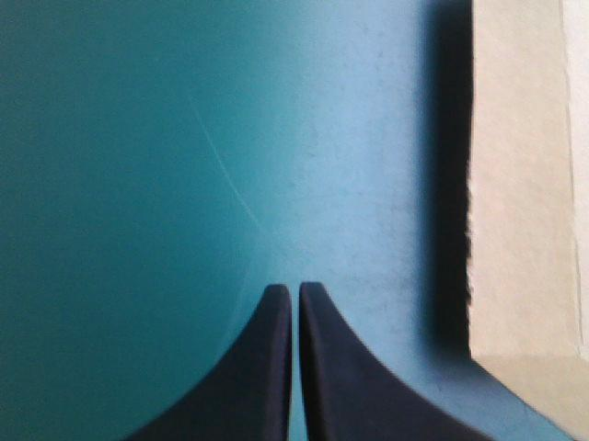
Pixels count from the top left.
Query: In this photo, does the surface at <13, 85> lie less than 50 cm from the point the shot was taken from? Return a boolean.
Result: true
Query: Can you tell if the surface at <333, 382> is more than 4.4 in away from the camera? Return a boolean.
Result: false
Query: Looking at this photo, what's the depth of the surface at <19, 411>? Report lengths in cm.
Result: about 25.5 cm
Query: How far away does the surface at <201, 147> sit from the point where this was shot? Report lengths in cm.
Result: about 29.5 cm
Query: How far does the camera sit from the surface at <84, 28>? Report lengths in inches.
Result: about 11.9 in
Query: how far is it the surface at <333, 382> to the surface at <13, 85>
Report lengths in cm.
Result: about 30.0 cm
